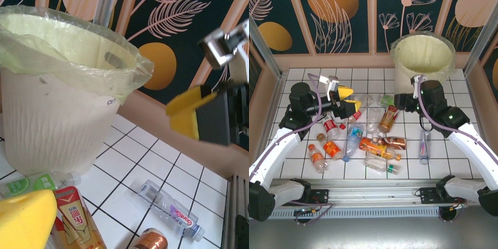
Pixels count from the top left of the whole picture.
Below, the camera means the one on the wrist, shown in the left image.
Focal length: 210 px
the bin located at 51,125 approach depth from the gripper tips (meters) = 0.270
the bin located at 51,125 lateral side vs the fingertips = left
